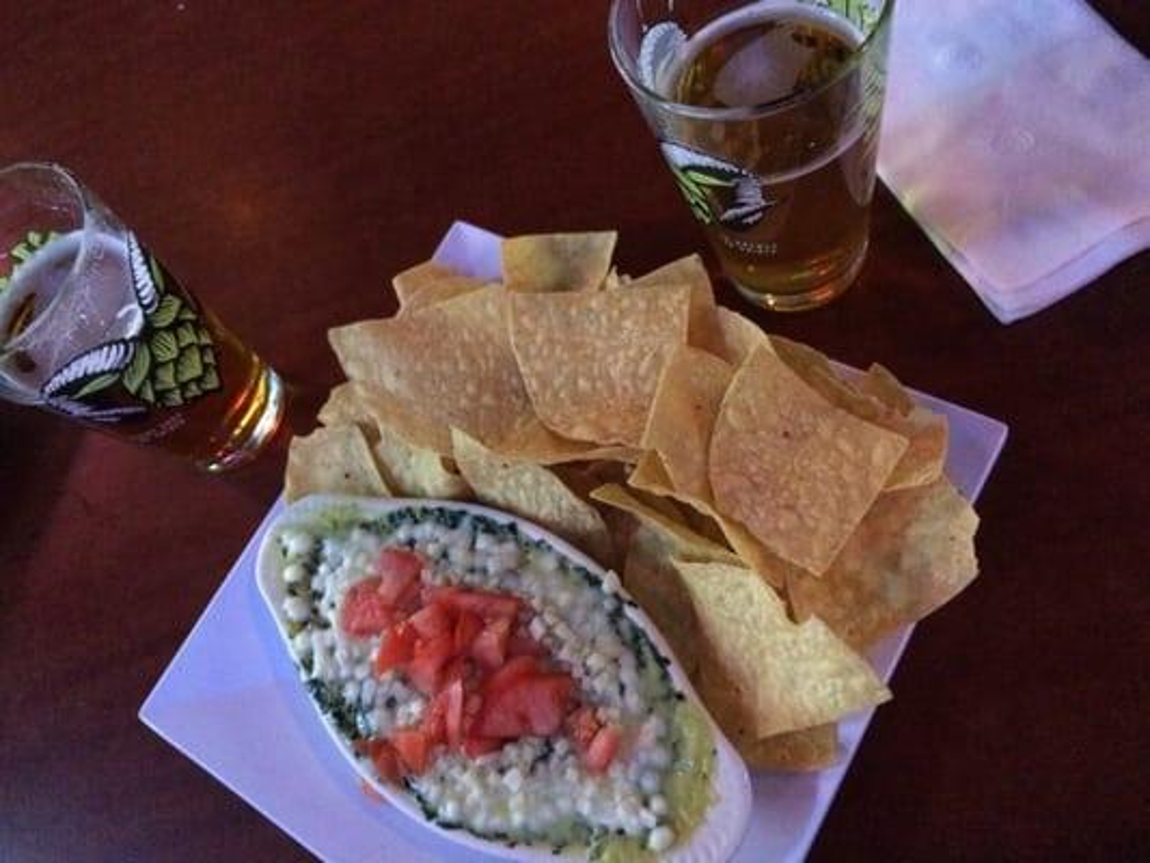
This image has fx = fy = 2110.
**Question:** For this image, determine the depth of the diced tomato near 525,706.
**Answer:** The range from the camera to the diced tomato near 525,706 is 29.7 inches.

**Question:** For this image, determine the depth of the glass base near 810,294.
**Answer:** The range from the camera to the glass base near 810,294 is 32.3 inches.

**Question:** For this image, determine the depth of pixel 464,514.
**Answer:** The range from the camera to pixel 464,514 is 31.5 inches.

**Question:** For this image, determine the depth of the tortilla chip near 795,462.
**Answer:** The range from the camera to the tortilla chip near 795,462 is 29.2 inches.

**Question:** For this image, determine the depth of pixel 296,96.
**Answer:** The range from the camera to pixel 296,96 is 36.9 inches.

